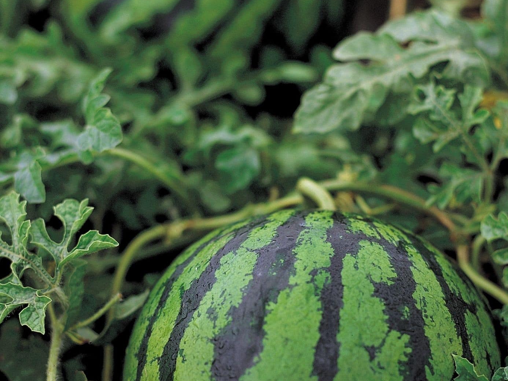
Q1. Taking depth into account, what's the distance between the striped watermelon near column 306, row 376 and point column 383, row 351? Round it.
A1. Approximately 5 cm.

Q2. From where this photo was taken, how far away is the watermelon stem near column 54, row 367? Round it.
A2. Looks like 67 cm.

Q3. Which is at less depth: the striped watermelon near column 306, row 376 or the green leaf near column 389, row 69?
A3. Looks like the striped watermelon.

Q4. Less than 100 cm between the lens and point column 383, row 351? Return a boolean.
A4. True

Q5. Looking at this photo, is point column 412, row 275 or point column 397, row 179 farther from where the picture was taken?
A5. That's point column 397, row 179.

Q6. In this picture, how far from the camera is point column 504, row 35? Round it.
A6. Roughly 81 cm.

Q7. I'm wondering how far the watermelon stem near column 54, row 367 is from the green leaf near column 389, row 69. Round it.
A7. That's roughly 32 cm.

